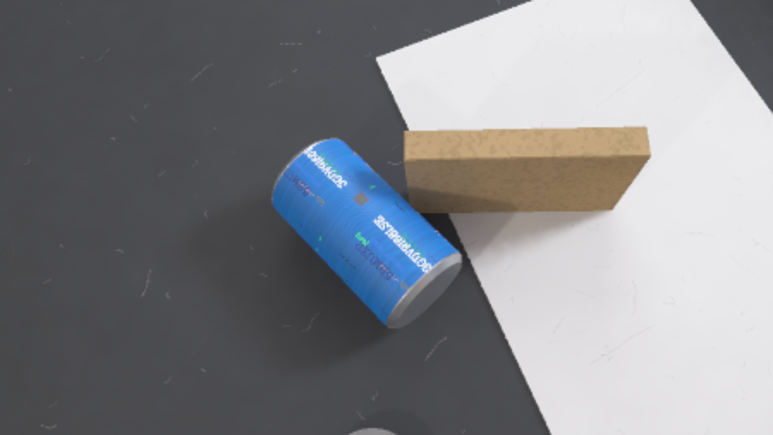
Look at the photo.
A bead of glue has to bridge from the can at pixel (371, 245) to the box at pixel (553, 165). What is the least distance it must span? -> About 0.5 centimeters
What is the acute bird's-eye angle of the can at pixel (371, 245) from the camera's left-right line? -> About 47°
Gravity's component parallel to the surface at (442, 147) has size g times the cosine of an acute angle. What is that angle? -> About 90°
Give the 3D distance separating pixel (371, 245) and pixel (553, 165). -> About 12.0 centimeters
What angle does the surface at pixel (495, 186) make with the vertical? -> About 0°
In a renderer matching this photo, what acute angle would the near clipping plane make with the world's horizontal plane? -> About 22°
